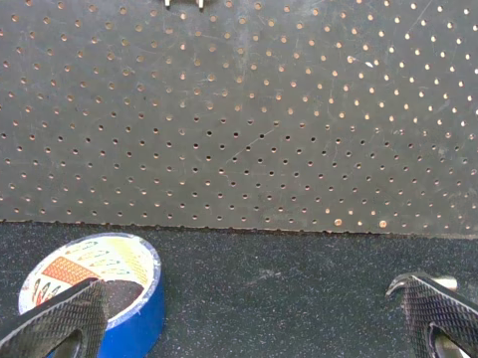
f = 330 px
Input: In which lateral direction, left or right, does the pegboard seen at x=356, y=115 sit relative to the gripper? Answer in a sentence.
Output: I'd say right.
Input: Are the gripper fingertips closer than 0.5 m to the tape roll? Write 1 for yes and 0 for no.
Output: 1
